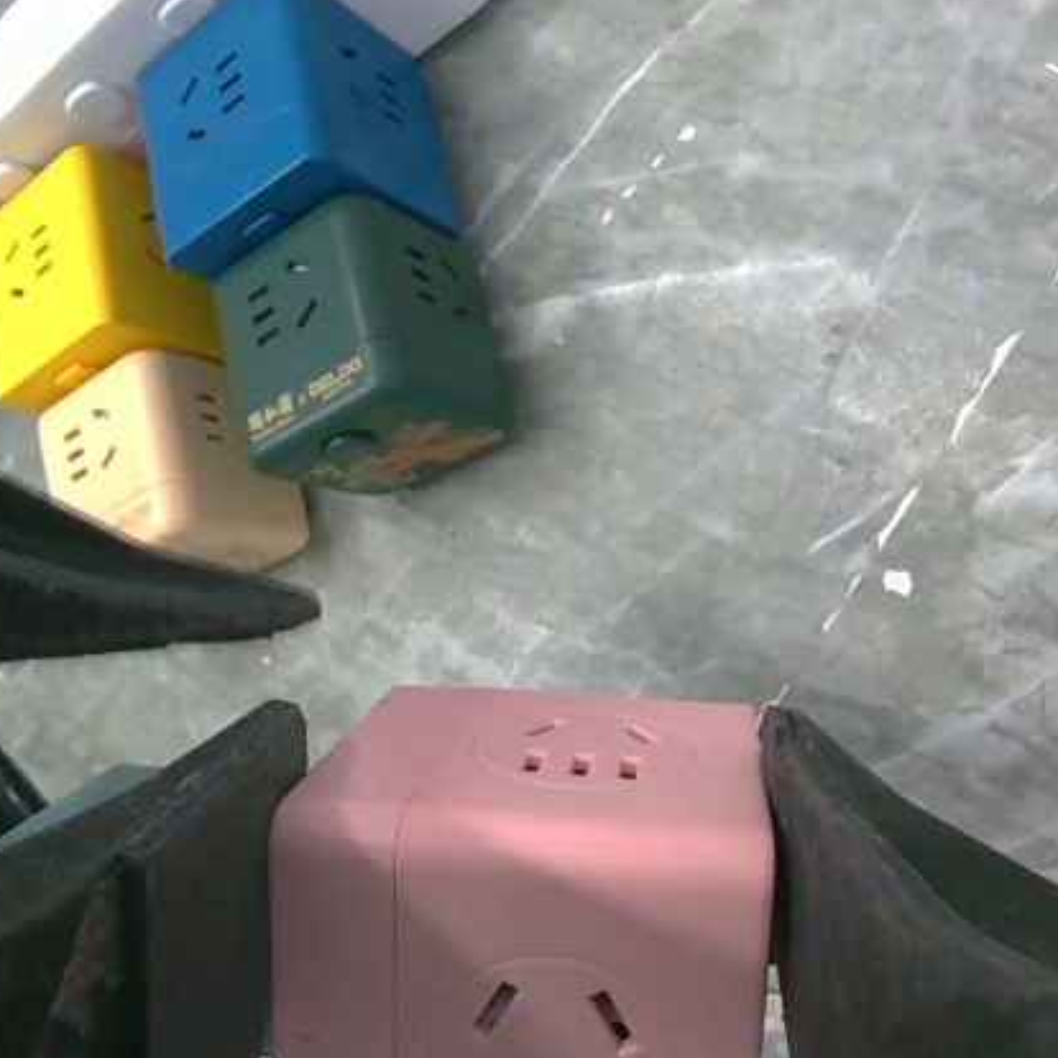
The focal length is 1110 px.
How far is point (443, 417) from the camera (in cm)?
28.7
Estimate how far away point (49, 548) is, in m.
0.157
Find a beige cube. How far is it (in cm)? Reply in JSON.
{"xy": [144, 453], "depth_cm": 31.0}
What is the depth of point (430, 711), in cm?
15.5
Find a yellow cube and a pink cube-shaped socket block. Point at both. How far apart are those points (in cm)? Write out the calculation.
Yellow cube: pixel (83, 292), depth ~ 31.1 cm
Pink cube-shaped socket block: pixel (520, 842), depth ~ 12.4 cm
Offset in the image plane ~ 17.3 cm
Depth offset = 31.1 - 12.4 = 18.7 cm
Distance = sqrt(offset in the image plane**2 + depth offset**2) = sqrt(17.3**2 + 18.7**2) = 25.5 cm
